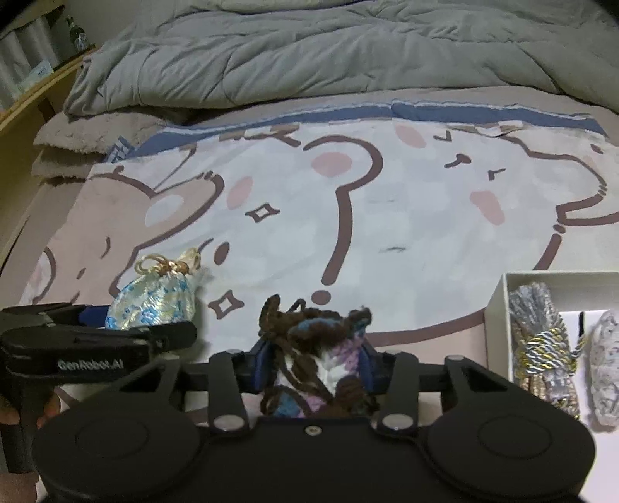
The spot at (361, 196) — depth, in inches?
10.5 inches

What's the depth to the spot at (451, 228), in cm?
22.9 centimetres

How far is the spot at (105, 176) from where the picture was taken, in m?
0.393 metres

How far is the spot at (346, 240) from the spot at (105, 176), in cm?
45.0 centimetres

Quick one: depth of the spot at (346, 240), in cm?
24.2 centimetres

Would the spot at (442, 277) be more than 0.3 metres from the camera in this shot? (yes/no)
no

